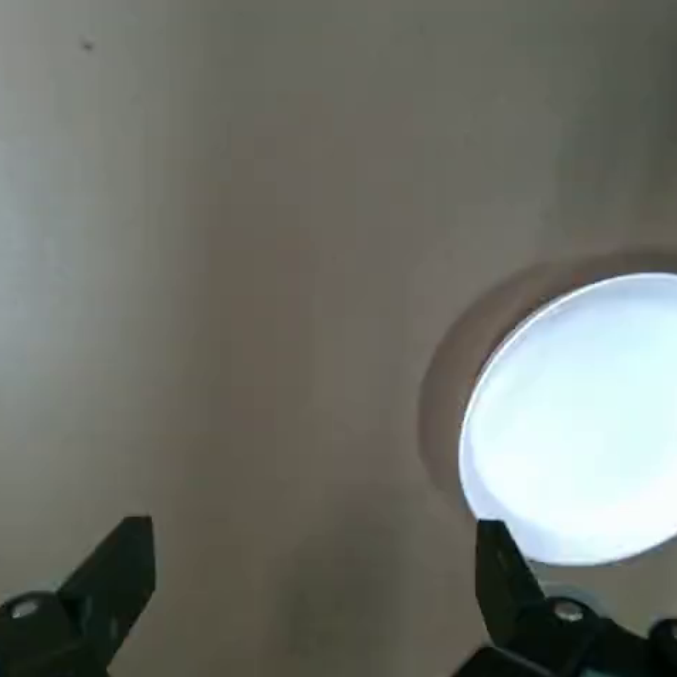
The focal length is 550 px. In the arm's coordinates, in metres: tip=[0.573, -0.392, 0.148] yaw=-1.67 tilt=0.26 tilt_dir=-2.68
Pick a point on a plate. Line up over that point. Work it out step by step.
Plate: at (615, 417)
Where the gripper would land: (296, 350)
Gap right in the picture ≈ 0.190 m
Gap up in the picture ≈ -0.053 m
Picture right, in the arm's axes = (cos(yaw), sin(yaw)) = (cos(-1.67), sin(-1.67)) = (-0.099, -0.995)
Picture up, in the arm's axes = (-sin(yaw), cos(yaw)) = (0.995, -0.099)
Move = gap right × picture right + gap up × picture up = 0.190 × (-0.099, -0.995) + (-0.053) × (0.995, -0.099) = (-0.072, -0.184) m
New position = tip + move = (0.573, -0.392) + (-0.072, -0.184) = (0.501, -0.576) m
Length of the move = √((-0.072)² + (-0.184)²) = 0.198 m
Lined up to begin with (within 0.02 m)? 0.198 ≥ 0.02, so no
